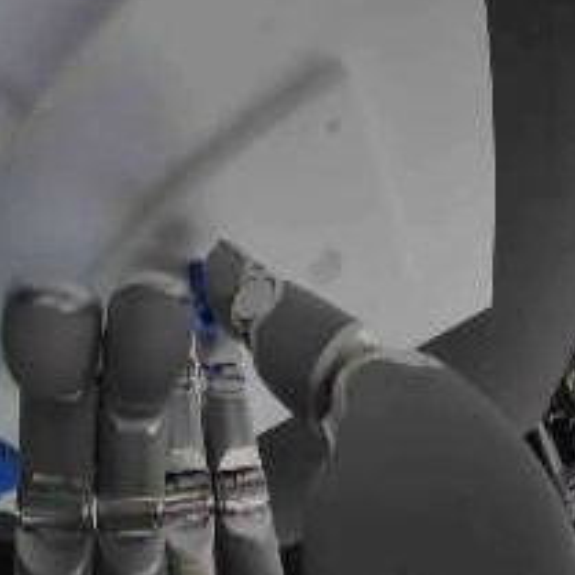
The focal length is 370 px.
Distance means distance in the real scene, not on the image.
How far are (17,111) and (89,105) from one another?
21 millimetres

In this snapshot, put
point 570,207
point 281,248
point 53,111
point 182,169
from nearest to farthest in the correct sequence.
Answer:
point 53,111, point 182,169, point 281,248, point 570,207

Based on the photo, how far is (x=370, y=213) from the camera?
14.8 centimetres

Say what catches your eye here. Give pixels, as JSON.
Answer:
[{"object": "board", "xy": [188, 4]}]

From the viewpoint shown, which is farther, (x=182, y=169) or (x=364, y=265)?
(x=364, y=265)

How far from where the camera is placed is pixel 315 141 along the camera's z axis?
0.12 m

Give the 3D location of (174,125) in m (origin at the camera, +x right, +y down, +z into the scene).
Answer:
(-0.033, -0.041, 0.109)

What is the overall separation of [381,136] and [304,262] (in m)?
0.05

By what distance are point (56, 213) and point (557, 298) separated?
0.30 m

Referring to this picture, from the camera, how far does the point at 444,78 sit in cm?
11.9

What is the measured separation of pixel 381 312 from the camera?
0.19 meters

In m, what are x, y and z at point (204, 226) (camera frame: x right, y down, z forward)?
(-0.029, -0.018, 0.131)

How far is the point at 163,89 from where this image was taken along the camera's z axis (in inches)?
3.99

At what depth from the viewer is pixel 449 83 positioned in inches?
4.75

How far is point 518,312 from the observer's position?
0.24 m

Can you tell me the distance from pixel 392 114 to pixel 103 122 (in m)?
0.09

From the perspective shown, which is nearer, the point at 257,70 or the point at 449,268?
the point at 257,70

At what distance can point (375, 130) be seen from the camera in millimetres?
127
